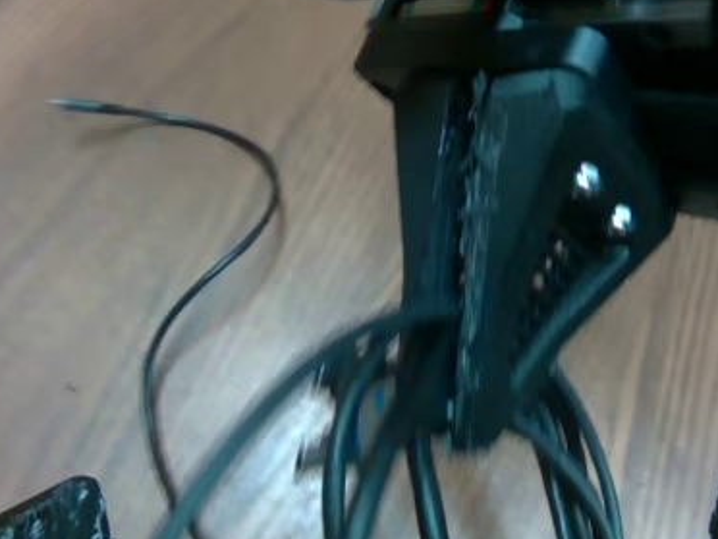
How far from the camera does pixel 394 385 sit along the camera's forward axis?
0.137 metres

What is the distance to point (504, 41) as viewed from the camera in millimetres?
132

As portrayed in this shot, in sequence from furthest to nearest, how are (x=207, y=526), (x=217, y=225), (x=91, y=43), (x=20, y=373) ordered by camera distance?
(x=91, y=43) → (x=217, y=225) → (x=20, y=373) → (x=207, y=526)

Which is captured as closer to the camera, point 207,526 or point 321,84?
point 207,526

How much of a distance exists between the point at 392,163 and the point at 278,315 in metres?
0.136

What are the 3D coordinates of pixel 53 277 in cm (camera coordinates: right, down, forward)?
(-18.9, 0.5, 40.8)

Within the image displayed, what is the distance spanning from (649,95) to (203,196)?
347 mm

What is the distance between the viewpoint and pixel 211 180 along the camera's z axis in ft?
1.441

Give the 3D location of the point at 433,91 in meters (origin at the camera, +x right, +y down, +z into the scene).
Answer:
(0.017, -0.040, 0.143)

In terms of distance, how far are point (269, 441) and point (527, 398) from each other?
243 mm

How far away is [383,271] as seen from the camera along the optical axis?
0.406 meters

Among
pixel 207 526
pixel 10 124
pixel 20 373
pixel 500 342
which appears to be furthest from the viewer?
pixel 10 124

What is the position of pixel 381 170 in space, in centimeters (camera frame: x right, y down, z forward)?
(1.6, -6.8, 44.1)

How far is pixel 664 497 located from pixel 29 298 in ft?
1.301

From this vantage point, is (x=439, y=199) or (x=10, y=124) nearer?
(x=439, y=199)

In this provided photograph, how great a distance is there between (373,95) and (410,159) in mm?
339

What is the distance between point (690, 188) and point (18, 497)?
0.362 metres

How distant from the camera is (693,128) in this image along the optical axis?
0.130 metres

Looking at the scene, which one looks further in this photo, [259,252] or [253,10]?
[253,10]

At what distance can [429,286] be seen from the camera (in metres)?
0.139

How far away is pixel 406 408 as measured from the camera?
0.133m

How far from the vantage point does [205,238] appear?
0.419m

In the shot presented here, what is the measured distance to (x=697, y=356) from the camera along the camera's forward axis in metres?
0.376
